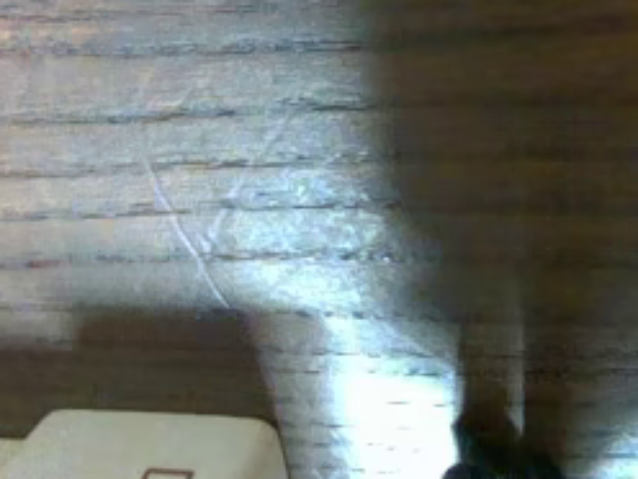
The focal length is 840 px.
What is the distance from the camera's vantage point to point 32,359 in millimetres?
106

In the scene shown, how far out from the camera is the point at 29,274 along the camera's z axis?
10.0cm

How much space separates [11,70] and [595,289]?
2.41 inches

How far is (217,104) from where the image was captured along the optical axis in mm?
83

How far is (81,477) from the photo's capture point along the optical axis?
97 millimetres

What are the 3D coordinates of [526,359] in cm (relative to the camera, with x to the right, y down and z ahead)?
(2.2, 1.3, 8.6)

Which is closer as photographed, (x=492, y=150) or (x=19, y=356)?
(x=492, y=150)

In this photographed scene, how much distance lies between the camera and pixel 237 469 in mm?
94

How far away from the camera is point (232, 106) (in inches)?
3.24

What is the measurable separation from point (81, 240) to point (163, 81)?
2.2 centimetres

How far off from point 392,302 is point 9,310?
4.5 centimetres

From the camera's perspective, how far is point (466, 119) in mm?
75

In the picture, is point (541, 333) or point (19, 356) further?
point (19, 356)

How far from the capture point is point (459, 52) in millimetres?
73

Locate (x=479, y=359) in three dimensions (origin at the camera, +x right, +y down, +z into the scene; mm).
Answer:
(17, 13, 87)

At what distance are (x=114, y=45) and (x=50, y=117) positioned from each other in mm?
11

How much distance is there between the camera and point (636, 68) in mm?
68

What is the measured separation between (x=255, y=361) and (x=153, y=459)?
15mm

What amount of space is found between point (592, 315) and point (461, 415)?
0.065 ft

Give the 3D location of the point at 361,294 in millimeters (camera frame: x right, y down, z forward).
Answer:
(5, 6, 88)

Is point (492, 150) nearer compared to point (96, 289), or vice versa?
point (492, 150)
